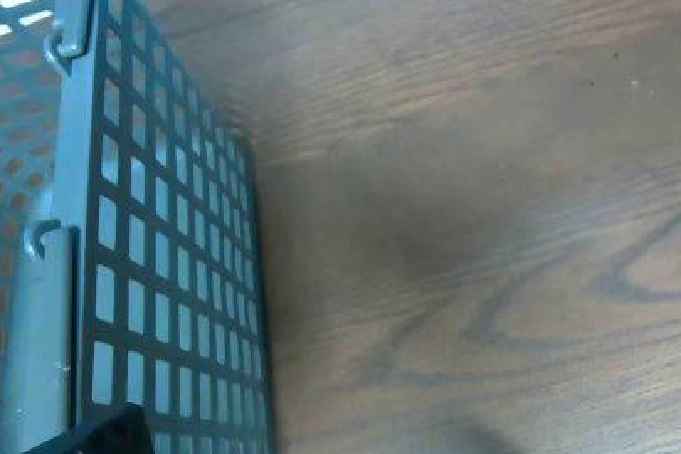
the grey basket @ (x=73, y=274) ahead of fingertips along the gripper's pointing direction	10.6cm.
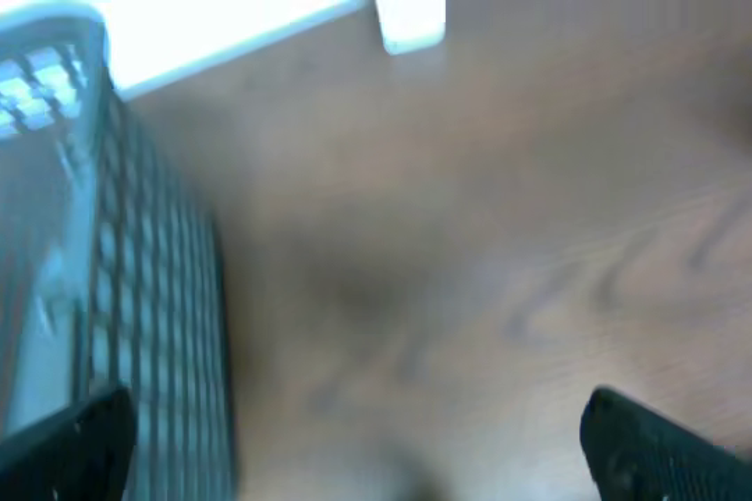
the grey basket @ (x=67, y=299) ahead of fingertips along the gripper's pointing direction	11.5cm.
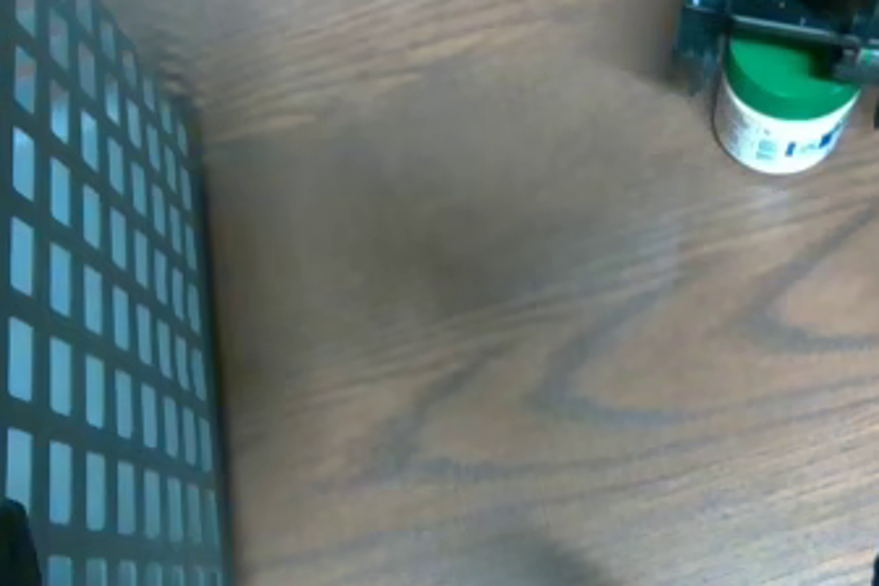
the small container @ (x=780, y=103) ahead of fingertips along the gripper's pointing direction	30.1cm.
